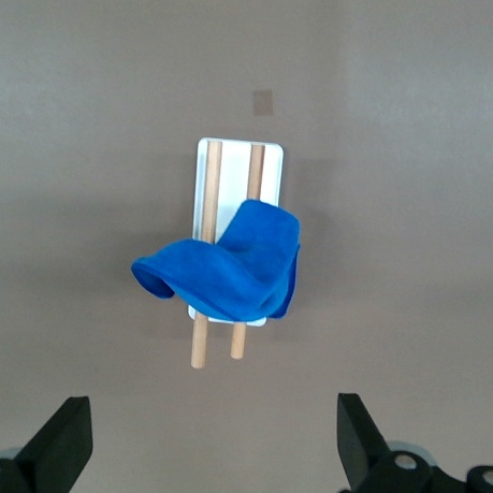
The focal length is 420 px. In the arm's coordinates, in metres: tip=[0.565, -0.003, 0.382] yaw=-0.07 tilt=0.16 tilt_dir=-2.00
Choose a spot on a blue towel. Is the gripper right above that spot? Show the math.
Blue towel: pixel (237, 278)
Going straight down, the gripper lands at: (246, 251)
Offset right in the image ≈ -0.006 m
Offset up in the image ≈ -0.017 m
Image right, in the arm's axes = (cos(yaw), sin(yaw)) = (cos(-0.07), sin(-0.07)) = (0.998, -0.070)
Image up, in the arm's axes = (-sin(yaw), cos(yaw)) = (0.070, 0.998)
Move = offset right · image right + offset up · image up = -0.006 · (0.998, -0.070) + (-0.017) · (0.070, 0.998) = (-0.007, -0.017) m
Goal = tip + move = (0.565, -0.003) + (-0.007, -0.017) = (0.558, -0.020) m
Distance to move = √((-0.007)² + (-0.017)²) = 0.018 m
Lined up (within 0.02 m)? 0.018 < 0.02, so yes
